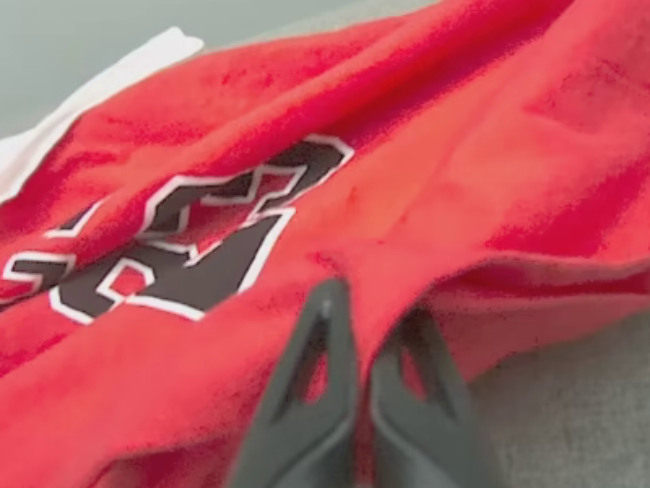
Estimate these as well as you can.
Q1. Checking: how far is point (605, 137) from my camera right now?
a) 26 centimetres b) 18 centimetres
A1. b) 18 centimetres

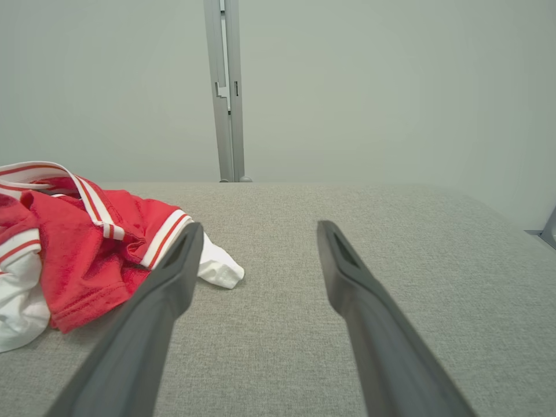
Q2. Checking: how far is point (457, 166) from my camera right now?
a) 174 centimetres b) 85 centimetres
A2. b) 85 centimetres

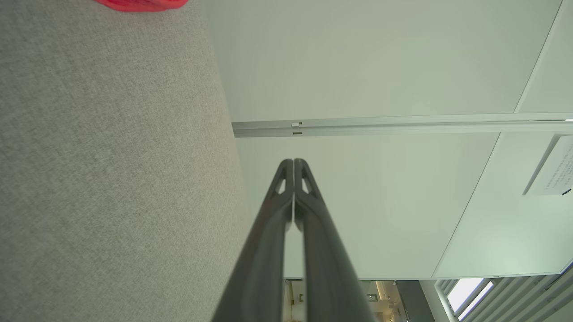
Q3. Checking: how far is point (160, 246) from my camera right now?
a) 5 centimetres b) 2 centimetres c) 10 centimetres d) 21 centimetres
A3. d) 21 centimetres

